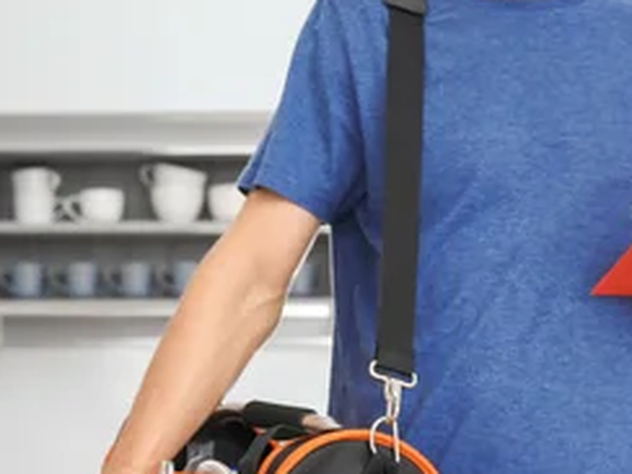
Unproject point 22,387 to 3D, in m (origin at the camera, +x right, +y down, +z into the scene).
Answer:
(-0.68, 0.35, 5.12)

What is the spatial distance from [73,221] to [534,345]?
368 cm

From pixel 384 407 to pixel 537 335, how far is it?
0.36 ft

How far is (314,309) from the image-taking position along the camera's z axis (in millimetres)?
4907

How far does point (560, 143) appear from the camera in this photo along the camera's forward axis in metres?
1.45

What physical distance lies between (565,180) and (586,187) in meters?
0.01

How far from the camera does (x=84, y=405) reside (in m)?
5.10

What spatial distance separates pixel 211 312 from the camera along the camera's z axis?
1436mm

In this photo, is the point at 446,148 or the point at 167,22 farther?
the point at 167,22

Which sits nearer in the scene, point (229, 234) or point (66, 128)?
point (229, 234)

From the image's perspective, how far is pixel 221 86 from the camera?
5.10m

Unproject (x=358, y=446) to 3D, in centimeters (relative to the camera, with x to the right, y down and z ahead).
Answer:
(3, 13, 134)

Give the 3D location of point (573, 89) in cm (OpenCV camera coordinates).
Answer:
(17, -10, 146)

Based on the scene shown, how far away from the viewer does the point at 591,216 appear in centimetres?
144

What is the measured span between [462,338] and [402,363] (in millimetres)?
49

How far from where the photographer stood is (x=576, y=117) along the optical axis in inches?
57.2

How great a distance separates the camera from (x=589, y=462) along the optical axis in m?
1.40

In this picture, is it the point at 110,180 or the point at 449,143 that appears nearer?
the point at 449,143

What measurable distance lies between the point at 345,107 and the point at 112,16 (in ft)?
12.2

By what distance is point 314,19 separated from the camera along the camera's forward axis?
152cm

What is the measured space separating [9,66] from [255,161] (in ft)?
12.2
